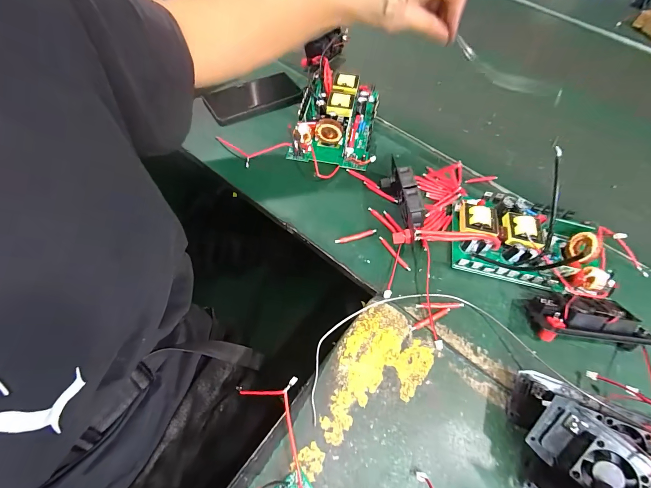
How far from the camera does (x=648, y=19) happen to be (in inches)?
33.61

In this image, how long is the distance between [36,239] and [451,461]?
1.231 ft

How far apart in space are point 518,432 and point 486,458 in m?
0.045

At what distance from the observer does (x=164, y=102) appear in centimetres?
29.9

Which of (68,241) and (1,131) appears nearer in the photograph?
(1,131)

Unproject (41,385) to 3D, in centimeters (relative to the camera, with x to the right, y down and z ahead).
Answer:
(-18.6, 9.3, 19.9)

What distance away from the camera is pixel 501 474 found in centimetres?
28.9

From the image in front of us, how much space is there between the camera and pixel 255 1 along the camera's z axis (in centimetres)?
34.7

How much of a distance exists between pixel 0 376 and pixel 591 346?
540 millimetres

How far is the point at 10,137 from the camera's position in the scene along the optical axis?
0.153 meters

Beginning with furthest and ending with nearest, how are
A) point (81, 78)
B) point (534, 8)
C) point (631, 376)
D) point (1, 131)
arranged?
1. point (534, 8)
2. point (631, 376)
3. point (81, 78)
4. point (1, 131)

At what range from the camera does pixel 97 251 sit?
211mm

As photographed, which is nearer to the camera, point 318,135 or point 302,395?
point 302,395

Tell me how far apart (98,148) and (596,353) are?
53.0 centimetres

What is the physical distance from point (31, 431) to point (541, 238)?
532 millimetres

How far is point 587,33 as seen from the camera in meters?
0.860

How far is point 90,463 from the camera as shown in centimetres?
28.6

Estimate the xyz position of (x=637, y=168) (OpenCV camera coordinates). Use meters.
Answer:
(0.589, -0.142, 0.575)

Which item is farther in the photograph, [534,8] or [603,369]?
[534,8]

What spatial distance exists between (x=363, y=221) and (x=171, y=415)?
33.1 cm

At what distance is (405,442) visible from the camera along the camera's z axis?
297 millimetres

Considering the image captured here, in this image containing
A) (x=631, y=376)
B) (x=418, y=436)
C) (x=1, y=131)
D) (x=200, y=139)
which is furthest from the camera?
(x=200, y=139)

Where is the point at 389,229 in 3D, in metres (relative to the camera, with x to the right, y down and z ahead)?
(0.089, -0.020, 0.423)
